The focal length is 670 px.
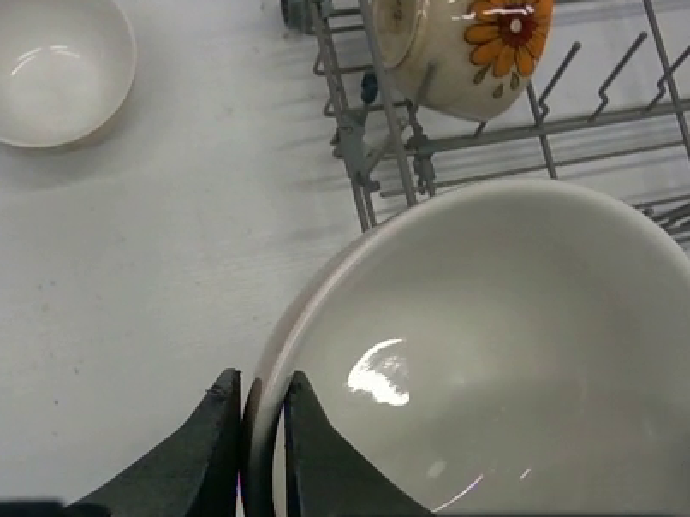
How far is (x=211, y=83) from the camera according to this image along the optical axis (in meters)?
0.463

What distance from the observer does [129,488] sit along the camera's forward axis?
0.272ft

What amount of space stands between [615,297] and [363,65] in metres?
0.342

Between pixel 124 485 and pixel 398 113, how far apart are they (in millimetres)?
407

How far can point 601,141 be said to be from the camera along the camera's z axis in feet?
1.640

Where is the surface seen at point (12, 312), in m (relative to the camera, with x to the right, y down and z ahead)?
(-0.211, 0.034, 0.407)

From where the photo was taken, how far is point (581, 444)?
0.585 feet

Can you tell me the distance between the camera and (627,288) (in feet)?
0.531

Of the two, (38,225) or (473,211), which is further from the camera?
(38,225)

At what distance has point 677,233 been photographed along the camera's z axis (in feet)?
1.614

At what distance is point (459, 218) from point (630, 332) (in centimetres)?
5.6

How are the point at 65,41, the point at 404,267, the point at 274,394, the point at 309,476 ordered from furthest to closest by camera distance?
1. the point at 65,41
2. the point at 404,267
3. the point at 274,394
4. the point at 309,476

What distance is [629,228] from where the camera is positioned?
0.149 meters

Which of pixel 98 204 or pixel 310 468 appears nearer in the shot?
pixel 310 468

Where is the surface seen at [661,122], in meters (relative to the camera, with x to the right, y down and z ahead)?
(0.232, -0.099, 0.513)

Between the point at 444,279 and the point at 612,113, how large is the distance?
1.259 ft

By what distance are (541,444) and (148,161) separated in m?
0.341

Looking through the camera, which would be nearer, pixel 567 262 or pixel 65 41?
pixel 567 262

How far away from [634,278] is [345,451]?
3.67 inches

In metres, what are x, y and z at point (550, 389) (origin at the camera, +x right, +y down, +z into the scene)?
(0.055, 0.036, 0.182)

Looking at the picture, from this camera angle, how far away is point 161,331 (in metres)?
0.424

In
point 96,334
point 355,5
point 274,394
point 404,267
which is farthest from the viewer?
point 355,5

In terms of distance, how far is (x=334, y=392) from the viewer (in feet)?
0.566
